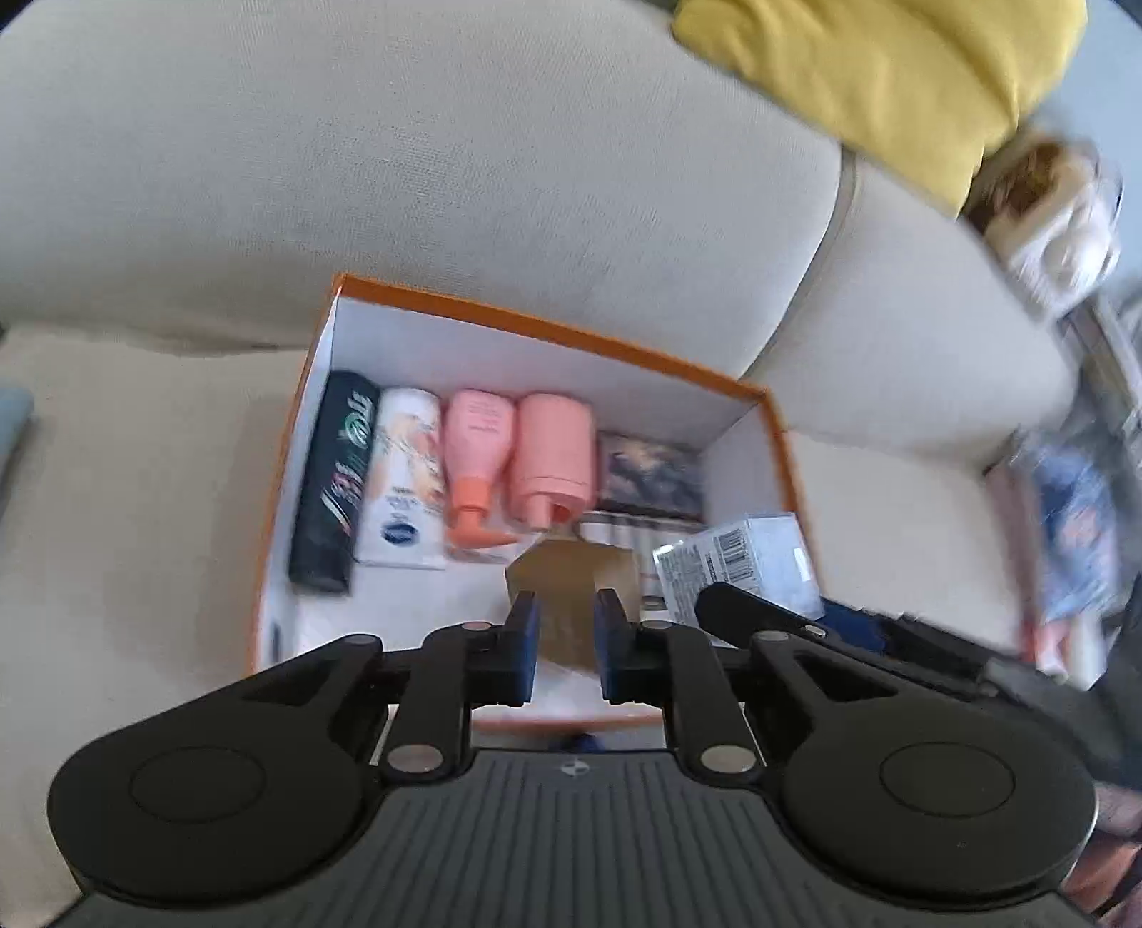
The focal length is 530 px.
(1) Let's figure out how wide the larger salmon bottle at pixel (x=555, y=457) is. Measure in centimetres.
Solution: 5.3 centimetres
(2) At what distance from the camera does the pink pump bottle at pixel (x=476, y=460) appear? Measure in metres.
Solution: 0.314 metres
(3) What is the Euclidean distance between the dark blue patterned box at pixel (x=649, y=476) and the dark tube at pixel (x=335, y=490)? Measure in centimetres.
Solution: 21.2 centimetres
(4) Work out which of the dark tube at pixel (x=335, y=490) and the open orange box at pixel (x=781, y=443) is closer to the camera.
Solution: the dark tube
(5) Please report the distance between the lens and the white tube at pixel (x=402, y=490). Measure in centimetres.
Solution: 30.3 centimetres
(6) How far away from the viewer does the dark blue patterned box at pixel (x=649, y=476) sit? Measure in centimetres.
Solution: 37.6 centimetres
